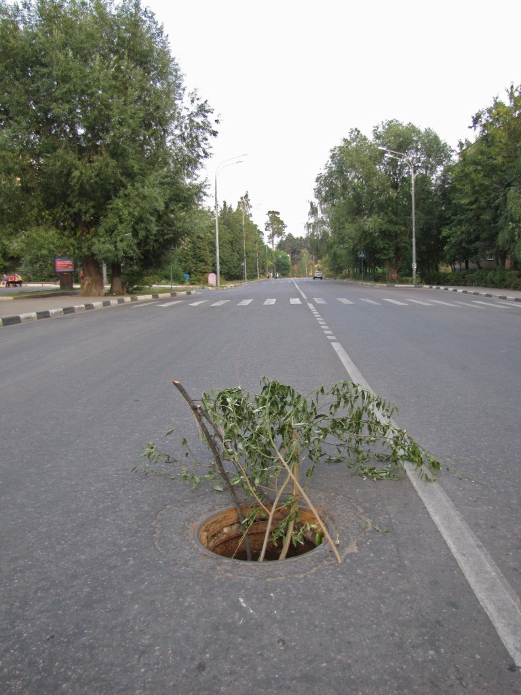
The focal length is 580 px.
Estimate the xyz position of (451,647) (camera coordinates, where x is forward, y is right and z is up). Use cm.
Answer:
(213, 70, -110)

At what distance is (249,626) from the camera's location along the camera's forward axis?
2258 millimetres

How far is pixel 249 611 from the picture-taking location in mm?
2350

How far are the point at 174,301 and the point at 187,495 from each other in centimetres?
2202

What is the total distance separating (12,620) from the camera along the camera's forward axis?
2352mm

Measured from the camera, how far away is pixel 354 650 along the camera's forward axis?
2.11m

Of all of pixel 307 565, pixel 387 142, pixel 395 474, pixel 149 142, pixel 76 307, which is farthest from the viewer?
pixel 387 142

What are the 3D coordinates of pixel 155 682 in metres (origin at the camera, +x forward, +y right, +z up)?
(1.99, -0.36, -1.14)

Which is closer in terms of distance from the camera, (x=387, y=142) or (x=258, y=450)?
(x=258, y=450)

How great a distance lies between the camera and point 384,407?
4324 millimetres

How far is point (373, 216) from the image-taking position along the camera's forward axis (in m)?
46.0

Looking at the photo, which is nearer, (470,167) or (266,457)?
(266,457)

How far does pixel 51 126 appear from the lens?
77.8 feet

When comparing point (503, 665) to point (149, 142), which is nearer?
point (503, 665)

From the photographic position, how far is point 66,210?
25.1 metres

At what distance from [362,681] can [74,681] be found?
0.99m

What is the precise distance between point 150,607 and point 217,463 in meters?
1.07

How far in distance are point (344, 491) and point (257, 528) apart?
633 millimetres

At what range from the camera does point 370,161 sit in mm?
47000

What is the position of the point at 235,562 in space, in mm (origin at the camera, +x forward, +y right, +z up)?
(2793, -119, -1034)

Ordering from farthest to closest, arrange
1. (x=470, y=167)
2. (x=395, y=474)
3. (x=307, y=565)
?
(x=470, y=167), (x=395, y=474), (x=307, y=565)

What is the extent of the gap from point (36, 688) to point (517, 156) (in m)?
35.4

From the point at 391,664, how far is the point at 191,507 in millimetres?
1622
